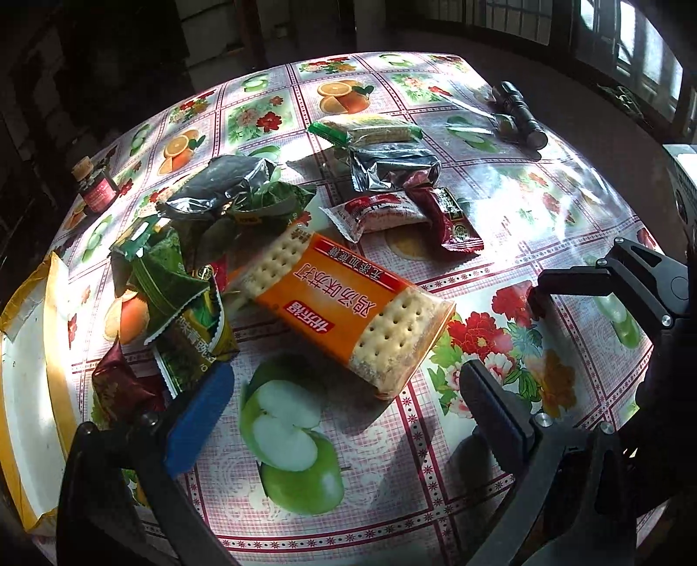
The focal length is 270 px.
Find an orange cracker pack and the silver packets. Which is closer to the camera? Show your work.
Orange cracker pack: pixel (343, 304), depth ≈ 13.1 cm
Silver packets: pixel (393, 167), depth ≈ 18.5 cm
Comparison: 13.1 < 18.5
Closer: orange cracker pack
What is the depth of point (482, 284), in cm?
15.5
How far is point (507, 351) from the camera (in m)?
0.130
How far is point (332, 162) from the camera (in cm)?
23.6
